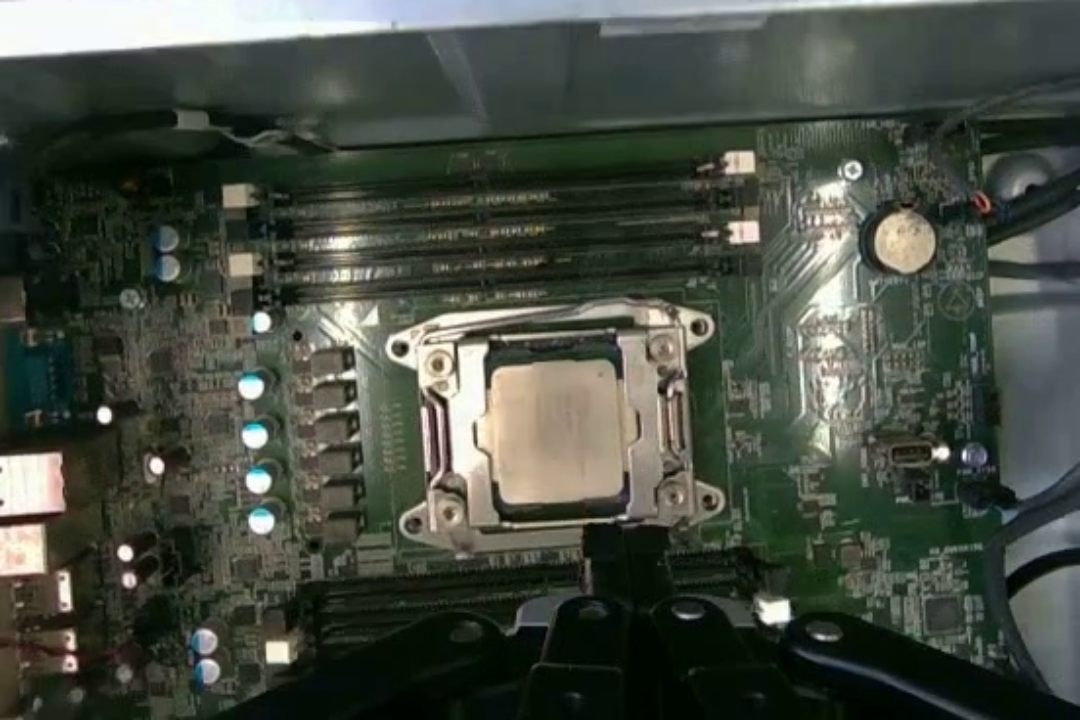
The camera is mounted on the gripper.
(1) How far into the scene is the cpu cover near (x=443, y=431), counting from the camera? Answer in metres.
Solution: 0.240 m or so.
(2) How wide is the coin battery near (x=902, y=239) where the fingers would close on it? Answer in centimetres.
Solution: 2.4 cm
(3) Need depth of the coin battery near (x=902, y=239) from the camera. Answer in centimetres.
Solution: I'd say 24.3 cm.
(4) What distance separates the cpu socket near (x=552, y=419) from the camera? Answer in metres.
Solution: Estimated at 0.237 m.
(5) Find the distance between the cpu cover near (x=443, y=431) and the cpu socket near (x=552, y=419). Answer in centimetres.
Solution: It's about 3.4 cm.
